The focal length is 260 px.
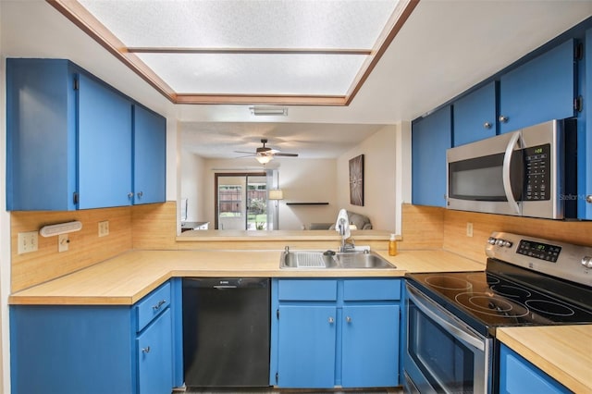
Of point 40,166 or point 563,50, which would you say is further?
point 40,166

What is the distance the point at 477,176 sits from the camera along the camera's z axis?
4.69 ft

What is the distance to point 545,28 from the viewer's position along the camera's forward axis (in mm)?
1024

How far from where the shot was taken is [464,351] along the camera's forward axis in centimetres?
117

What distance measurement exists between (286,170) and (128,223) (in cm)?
483

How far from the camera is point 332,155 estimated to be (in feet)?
20.8

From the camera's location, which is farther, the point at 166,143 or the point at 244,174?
the point at 244,174

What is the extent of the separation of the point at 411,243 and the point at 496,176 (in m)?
1.15

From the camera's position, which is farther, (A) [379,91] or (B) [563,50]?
(A) [379,91]

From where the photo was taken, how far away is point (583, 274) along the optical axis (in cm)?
114

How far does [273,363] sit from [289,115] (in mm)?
1817

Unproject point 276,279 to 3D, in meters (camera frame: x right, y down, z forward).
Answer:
(-0.13, 0.56, 1.77)

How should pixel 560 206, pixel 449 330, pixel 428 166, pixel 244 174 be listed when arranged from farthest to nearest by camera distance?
pixel 244 174 > pixel 428 166 > pixel 449 330 > pixel 560 206

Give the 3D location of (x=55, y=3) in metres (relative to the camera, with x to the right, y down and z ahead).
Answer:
(-0.84, -0.67, 0.92)

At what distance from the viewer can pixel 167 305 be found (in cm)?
169

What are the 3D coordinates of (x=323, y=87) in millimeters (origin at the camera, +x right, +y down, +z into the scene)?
(183, -734, 1760)

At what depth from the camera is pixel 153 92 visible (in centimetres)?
170

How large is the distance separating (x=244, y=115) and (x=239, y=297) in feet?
4.49

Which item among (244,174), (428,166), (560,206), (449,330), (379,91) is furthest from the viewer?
(244,174)

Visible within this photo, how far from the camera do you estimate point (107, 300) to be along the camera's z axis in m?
1.30

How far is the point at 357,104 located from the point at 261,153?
95.1 inches

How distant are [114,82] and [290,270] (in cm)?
156

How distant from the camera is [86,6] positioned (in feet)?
3.38
